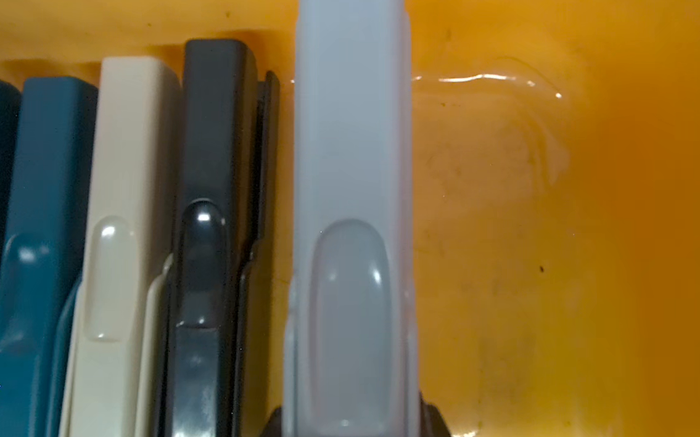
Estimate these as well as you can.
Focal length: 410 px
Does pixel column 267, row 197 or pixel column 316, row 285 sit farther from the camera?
Pixel column 267, row 197
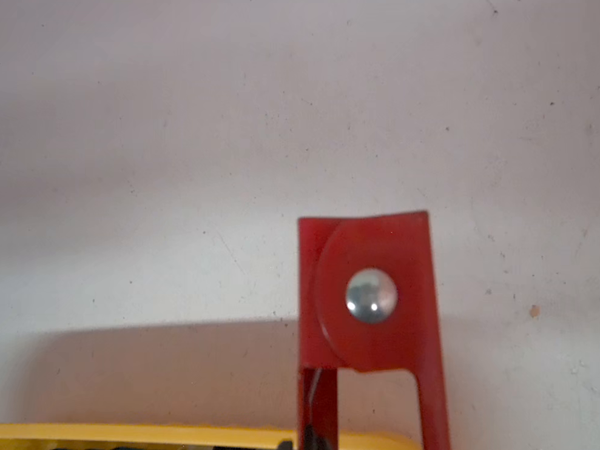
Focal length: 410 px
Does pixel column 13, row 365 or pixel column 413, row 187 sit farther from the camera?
Pixel column 13, row 365
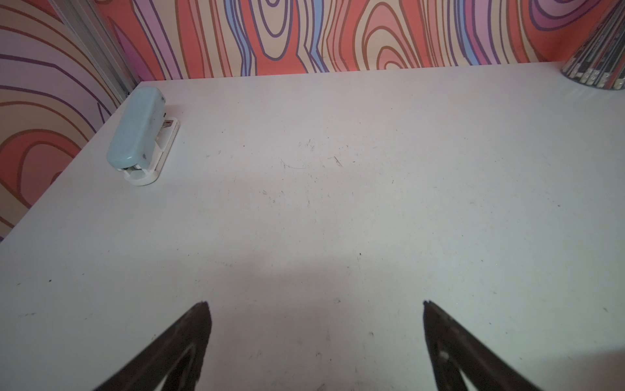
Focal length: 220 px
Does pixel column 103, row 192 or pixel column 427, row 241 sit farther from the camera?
Pixel column 103, row 192
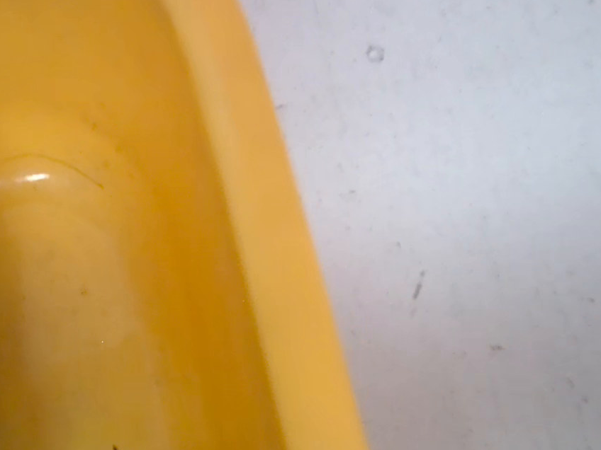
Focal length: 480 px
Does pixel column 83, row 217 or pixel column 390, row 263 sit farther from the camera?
Pixel column 390, row 263
